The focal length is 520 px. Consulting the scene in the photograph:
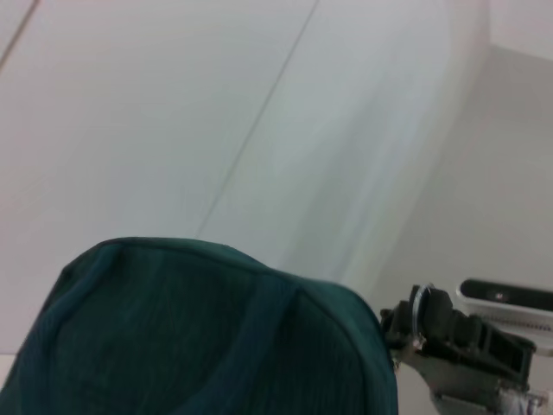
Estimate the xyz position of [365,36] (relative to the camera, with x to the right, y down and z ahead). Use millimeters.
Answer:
(159, -294, 898)

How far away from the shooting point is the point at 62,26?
456mm

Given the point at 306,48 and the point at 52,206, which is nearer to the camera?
the point at 52,206

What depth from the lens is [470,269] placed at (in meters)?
1.51

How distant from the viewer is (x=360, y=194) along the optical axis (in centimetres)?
118.3

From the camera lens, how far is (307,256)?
1.07 meters

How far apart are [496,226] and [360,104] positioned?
0.76 metres

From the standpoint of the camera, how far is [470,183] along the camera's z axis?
5.131ft

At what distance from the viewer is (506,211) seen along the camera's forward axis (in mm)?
1527

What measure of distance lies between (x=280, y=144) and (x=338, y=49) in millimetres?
182

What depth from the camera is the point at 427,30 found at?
43.88 inches

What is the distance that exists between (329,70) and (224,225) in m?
0.30

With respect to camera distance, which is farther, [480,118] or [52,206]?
[480,118]

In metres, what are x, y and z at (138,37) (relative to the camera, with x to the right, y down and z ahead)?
(-0.131, -0.171, 0.525)

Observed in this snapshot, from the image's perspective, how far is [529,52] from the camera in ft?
5.25

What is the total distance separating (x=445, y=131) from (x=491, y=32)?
336 mm

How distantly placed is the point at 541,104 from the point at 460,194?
0.36 metres

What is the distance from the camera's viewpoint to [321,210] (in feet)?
3.43

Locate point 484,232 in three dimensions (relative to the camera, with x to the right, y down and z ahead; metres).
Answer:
(0.613, 0.063, 1.526)

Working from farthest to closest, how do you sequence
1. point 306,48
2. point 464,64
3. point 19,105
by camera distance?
1. point 464,64
2. point 306,48
3. point 19,105

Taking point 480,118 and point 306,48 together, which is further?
point 480,118

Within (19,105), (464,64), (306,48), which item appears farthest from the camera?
(464,64)

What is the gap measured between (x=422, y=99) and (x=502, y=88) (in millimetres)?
486
